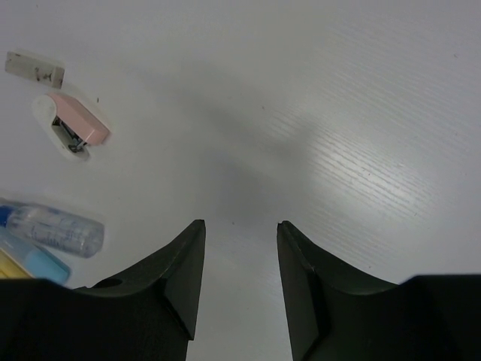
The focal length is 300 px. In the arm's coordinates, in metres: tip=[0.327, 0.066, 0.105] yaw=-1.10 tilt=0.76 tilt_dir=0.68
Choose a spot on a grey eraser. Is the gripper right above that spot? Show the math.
Grey eraser: at (34, 69)
Going straight down, the gripper lands at: (266, 193)
Offset right in the picture ≈ -0.227 m
Offset up in the picture ≈ 0.117 m
Picture right, in the arm's axes = (cos(yaw), sin(yaw)) = (cos(-1.10), sin(-1.10)) = (0.454, -0.891)
Picture up, in the arm's axes = (-sin(yaw), cos(yaw)) = (0.891, 0.454)
Move = offset right × picture right + offset up × picture up = -0.227 × (0.454, -0.891) + 0.117 × (0.891, 0.454) = (0.001, 0.255) m
Target = tip + move = (0.327, 0.066) + (0.001, 0.255) = (0.328, 0.321) m
Distance to move = √(0.001² + 0.255²) = 0.255 m
Lined up (within 0.02 m)? 0.255 ≥ 0.02, so no
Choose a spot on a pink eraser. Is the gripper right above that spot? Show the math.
Pink eraser: at (76, 130)
Going straight down, the gripper lands at: (266, 193)
Offset right in the picture ≈ -0.170 m
Offset up in the picture ≈ 0.056 m
Picture right, in the arm's axes = (cos(yaw), sin(yaw)) = (cos(-1.10), sin(-1.10)) = (0.454, -0.891)
Picture up, in the arm's axes = (-sin(yaw), cos(yaw)) = (0.891, 0.454)
Move = offset right × picture right + offset up × picture up = -0.170 × (0.454, -0.891) + 0.056 × (0.891, 0.454) = (-0.027, 0.177) m
Target = tip + move = (0.327, 0.066) + (-0.027, 0.177) = (0.300, 0.243) m
Distance to move = √((-0.027)² + 0.177²) = 0.179 m
Lined up (within 0.02 m)? 0.179 ≥ 0.02, so no
